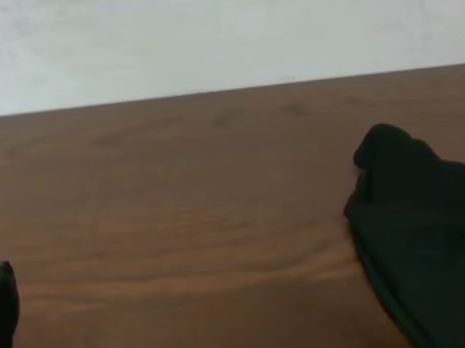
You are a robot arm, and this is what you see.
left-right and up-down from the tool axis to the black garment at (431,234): right: 12.3 centimeters, then down: 11.8 centimeters
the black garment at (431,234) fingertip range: 25.0 centimeters
